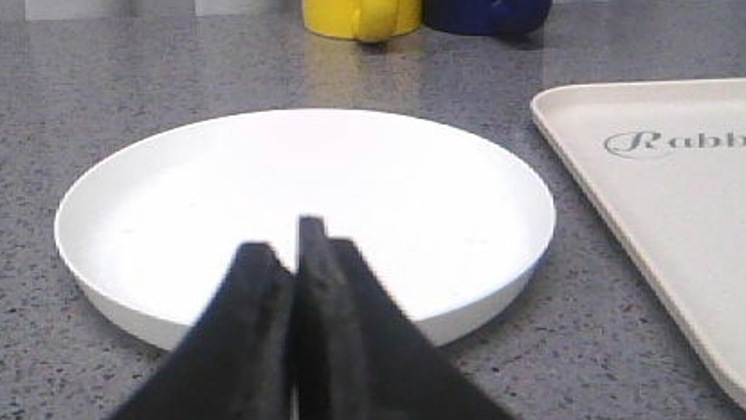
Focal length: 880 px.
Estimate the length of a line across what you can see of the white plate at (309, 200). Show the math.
Physical span ≈ 17.9 cm
Opposite edges: (54, 233), (555, 223)
Span in the image = √((555 − 54)² + (233 − 223)²) = 501 px
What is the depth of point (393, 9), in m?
0.57
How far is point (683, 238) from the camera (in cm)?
33.1
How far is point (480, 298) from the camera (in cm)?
26.4
